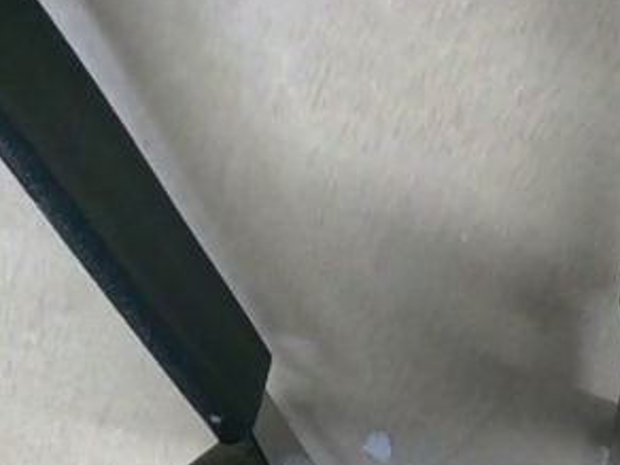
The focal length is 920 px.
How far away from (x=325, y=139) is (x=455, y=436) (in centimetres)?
5.4

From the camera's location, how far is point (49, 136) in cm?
11.5

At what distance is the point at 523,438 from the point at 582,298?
2.7cm

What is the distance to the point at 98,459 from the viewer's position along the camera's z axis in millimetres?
158

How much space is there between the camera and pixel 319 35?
0.12m

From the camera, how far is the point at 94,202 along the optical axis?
11.8cm

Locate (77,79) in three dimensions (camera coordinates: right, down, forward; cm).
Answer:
(-2.9, -1.9, 12.5)

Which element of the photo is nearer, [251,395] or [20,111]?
[20,111]

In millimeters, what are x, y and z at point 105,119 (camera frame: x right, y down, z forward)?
(-26, -14, 128)

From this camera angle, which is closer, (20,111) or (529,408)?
(20,111)

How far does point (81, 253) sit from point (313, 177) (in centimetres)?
3.4

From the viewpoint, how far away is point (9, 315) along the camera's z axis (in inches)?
5.84

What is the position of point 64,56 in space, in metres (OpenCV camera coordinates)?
(-0.030, -0.022, 0.125)

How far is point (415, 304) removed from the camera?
13.8cm

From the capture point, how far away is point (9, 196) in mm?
140

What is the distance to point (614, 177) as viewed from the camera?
0.13m

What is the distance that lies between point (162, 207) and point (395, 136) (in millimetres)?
33

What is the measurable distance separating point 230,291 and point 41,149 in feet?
0.12

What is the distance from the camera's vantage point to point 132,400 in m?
0.15
